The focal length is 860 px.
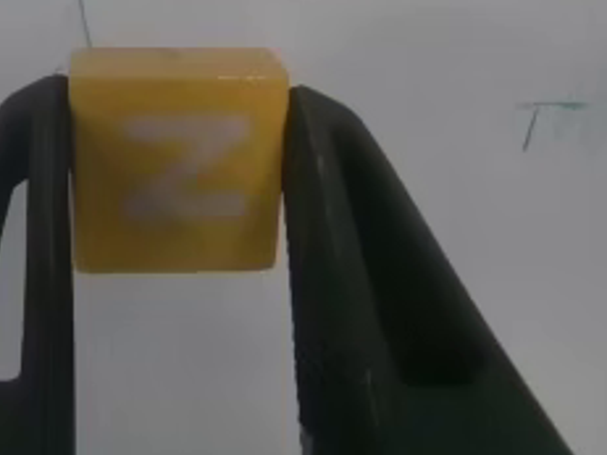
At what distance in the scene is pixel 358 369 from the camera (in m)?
0.086

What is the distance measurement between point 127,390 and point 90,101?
0.490 feet

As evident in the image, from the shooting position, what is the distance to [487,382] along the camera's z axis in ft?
0.285

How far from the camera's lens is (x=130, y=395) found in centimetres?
24.7

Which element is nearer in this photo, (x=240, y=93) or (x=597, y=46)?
(x=240, y=93)

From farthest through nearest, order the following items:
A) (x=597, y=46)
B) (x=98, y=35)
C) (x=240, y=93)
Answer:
(x=597, y=46) → (x=98, y=35) → (x=240, y=93)

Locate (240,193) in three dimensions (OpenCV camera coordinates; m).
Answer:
(-0.009, -0.005, 0.125)

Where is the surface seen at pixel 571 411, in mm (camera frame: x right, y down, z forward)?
(79, 55, 292)

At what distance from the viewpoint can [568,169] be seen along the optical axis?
0.245 m

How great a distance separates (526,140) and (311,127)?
0.135m

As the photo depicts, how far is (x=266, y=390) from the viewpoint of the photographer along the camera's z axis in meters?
0.259

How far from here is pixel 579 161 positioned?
24.4 cm

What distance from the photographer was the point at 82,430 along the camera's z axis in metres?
0.250

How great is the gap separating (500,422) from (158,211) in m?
0.059

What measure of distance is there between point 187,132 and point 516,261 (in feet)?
0.517

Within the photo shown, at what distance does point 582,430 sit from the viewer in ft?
0.974

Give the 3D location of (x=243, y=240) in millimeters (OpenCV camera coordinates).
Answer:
(-9, 2, 129)

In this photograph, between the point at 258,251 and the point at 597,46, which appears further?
the point at 597,46

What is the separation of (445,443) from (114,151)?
0.061 metres

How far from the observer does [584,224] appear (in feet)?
0.839

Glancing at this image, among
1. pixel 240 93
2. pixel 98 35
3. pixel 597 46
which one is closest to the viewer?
pixel 240 93

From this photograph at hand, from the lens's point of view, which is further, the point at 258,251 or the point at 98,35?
the point at 98,35
